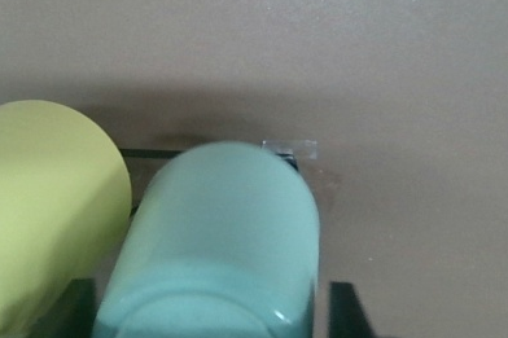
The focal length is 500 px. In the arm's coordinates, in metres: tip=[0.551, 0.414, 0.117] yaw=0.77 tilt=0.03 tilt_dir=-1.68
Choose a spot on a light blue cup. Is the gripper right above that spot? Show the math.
Light blue cup: pixel (204, 324)
Where the gripper would land: (216, 302)
Gap right in the image ~ 0.000 m
Gap up in the image ~ 0.015 m (measured in the arm's xy plane; from this camera angle, the point appears below the landing spot)
Image right, in the arm's axes = (cos(yaw), sin(yaw)) = (cos(0.77), sin(0.77)) = (0.718, 0.696)
Image up, in the arm's axes = (-sin(yaw), cos(yaw)) = (-0.696, 0.718)
Move = gap right * image right + gap up * image up = 0.000 * (0.718, 0.696) + 0.015 * (-0.696, 0.718) = (-0.010, 0.011) m
Target = tip + move = (0.551, 0.414) + (-0.010, 0.011) = (0.541, 0.425) m
Distance to move = sqrt((-0.010)**2 + 0.011**2) = 0.015 m
Lined up (within 0.02 m)? 0.015 < 0.02, so yes
